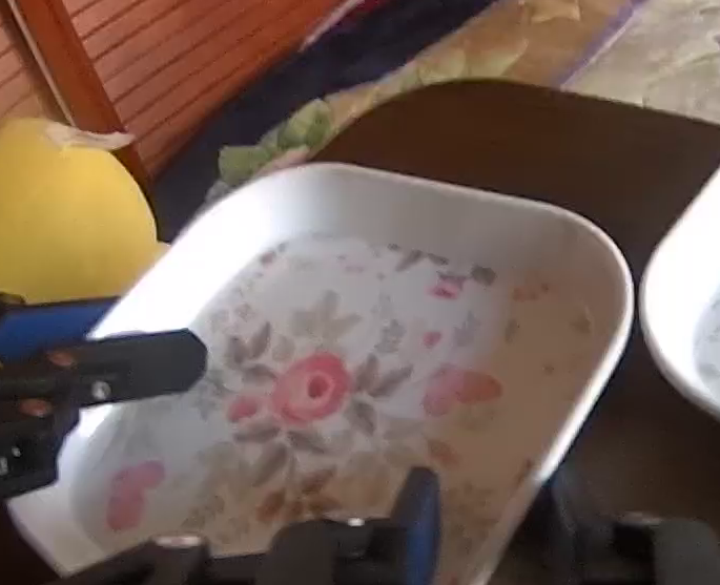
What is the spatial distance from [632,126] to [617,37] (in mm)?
566

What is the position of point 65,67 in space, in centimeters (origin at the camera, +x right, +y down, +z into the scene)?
(-28.1, -20.6, 67.1)

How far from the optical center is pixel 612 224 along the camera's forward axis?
221 mm

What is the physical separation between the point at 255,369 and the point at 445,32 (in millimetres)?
671

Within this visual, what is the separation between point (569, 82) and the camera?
2.340ft

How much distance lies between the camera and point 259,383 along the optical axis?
21.8 cm

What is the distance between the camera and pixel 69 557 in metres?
0.179

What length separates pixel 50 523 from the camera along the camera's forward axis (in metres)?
0.192

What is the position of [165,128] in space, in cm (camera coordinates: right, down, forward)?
(-20.4, -16.7, 77.7)

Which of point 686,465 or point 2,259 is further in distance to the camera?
point 2,259

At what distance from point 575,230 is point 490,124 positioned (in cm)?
9.6

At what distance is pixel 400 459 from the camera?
0.603 feet

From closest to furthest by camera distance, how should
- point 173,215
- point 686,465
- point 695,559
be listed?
1. point 695,559
2. point 686,465
3. point 173,215

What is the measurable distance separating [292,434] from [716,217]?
0.403ft

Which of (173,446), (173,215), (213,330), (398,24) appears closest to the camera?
(173,446)

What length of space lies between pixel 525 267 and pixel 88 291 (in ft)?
1.389

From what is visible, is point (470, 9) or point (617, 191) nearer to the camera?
point (617, 191)

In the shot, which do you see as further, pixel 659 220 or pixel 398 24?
pixel 398 24

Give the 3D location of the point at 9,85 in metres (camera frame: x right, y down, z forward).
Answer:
(-0.338, -0.192, 0.667)

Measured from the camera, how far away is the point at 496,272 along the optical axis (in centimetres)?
21.5

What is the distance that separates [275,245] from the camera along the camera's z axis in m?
0.258

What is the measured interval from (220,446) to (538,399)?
86mm

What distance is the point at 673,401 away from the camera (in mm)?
172
